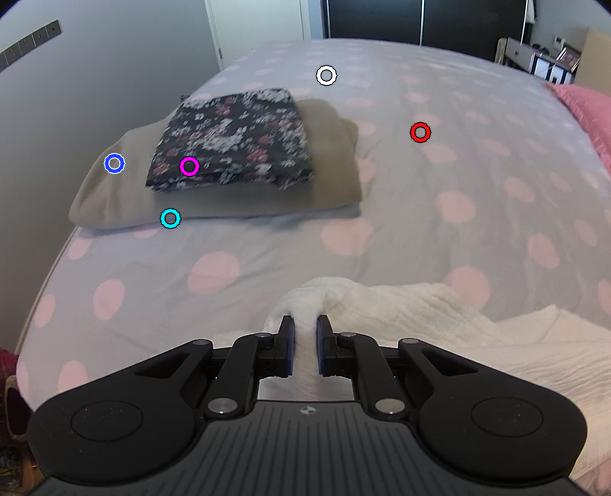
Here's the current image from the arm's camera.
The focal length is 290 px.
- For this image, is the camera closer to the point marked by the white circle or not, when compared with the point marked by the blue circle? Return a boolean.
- false
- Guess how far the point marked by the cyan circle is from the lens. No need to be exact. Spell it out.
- forty-one centimetres
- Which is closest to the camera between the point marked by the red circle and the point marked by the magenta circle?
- the point marked by the magenta circle
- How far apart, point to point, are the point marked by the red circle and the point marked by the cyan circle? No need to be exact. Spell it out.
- fifty-two centimetres
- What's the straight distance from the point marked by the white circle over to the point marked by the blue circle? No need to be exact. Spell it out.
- sixty-eight centimetres
